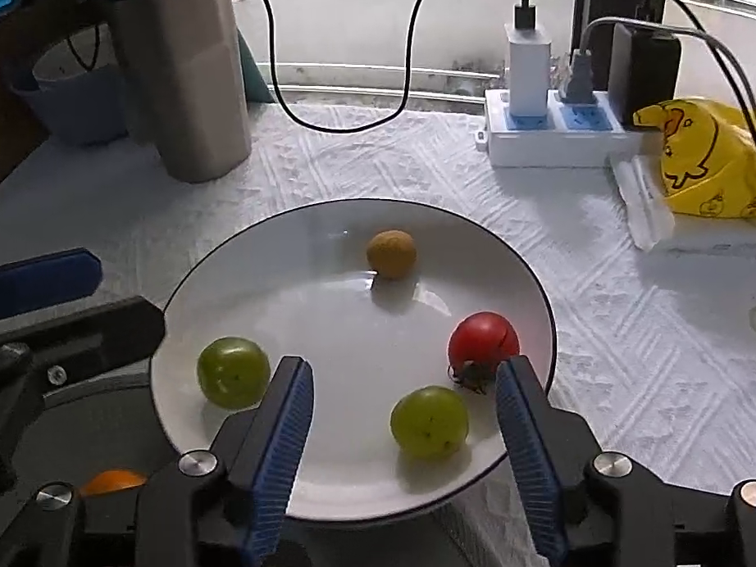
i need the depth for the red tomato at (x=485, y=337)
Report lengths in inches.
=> 7.8 inches
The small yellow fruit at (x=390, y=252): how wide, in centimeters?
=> 2.5 centimeters
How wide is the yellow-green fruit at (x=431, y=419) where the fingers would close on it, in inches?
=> 1.1 inches
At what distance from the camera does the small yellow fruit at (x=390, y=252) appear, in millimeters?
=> 254 millimeters
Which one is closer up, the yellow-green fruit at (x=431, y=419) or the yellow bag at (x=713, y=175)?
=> The yellow-green fruit
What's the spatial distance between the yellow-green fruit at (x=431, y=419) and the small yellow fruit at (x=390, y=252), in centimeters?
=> 10.0 centimeters
